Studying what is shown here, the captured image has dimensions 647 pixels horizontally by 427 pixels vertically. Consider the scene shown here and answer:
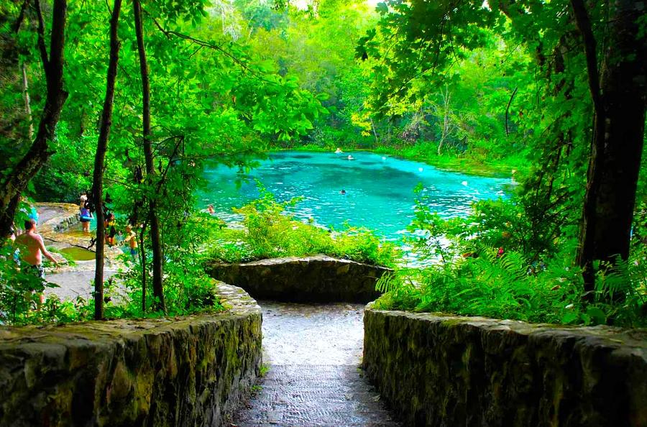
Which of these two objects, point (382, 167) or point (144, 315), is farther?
point (382, 167)

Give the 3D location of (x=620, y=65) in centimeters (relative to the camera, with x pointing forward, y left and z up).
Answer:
(257, -182, 91)

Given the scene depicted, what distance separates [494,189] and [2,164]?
28.6 meters

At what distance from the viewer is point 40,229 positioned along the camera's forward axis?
44.5 feet

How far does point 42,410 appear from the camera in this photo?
1227 mm

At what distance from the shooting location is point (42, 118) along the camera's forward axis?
2.63 meters

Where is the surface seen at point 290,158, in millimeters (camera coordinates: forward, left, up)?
(42906, 3411, 5611)

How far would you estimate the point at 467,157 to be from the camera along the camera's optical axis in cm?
4075

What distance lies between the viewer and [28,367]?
1.19m

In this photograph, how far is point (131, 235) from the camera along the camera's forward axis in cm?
423

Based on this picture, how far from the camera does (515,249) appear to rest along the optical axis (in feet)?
14.8

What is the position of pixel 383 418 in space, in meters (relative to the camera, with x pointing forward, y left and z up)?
(4.03, -0.57, -1.96)

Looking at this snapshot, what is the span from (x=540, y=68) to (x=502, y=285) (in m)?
2.33

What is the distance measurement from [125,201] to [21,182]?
1032mm

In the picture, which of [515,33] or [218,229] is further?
[218,229]

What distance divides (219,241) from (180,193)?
7.13 metres

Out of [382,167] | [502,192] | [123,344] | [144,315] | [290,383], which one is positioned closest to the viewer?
[123,344]

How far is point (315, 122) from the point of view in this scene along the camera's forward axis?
53.0m

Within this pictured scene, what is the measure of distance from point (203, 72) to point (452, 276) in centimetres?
327

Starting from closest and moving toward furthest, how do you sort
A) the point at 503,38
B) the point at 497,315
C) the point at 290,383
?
the point at 497,315, the point at 503,38, the point at 290,383

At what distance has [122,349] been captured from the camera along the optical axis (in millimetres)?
1655

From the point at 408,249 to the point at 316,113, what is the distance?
11.3m

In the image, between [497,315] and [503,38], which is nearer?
[497,315]
